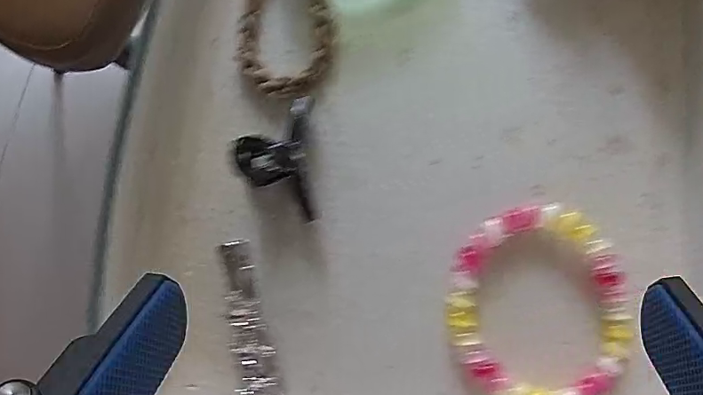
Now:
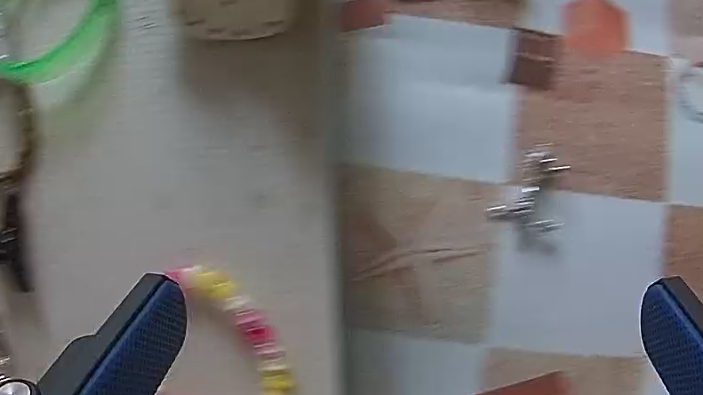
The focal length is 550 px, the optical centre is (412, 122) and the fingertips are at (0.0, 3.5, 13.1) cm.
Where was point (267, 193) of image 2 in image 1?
[622, 139]
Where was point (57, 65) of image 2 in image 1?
out of view
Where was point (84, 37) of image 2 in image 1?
out of view
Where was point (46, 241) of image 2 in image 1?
[344, 163]
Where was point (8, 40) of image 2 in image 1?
out of view
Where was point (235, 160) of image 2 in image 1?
[591, 100]
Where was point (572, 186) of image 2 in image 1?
out of view
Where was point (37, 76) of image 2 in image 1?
out of view
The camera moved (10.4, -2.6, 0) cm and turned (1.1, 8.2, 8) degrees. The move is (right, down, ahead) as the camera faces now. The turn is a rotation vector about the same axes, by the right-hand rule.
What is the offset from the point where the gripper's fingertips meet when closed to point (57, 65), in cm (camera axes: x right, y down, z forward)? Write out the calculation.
Same point in image 1: out of view, so can't triangulate
Depth ≈ 19.9 cm
Right of the camera ≈ -15.2 cm
Down from the camera ≈ -2.5 cm
Offset = (right, down, depth) − fingertips = (-15.2, -2.5, 19.9) − (0.0, 3.5, 13.1) = (-15.2, -6.0, 6.8) cm
Between the fingers? no
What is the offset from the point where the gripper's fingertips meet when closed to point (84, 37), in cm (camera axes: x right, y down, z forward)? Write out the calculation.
Same point in image 1: out of view, so can't triangulate
Depth ≈ 20.1 cm
Right of the camera ≈ -13.9 cm
Down from the camera ≈ -3.6 cm
Offset = (right, down, depth) − fingertips = (-13.9, -3.6, 20.1) − (0.0, 3.5, 13.1) = (-13.9, -7.1, 7.0) cm
Between the fingers? no
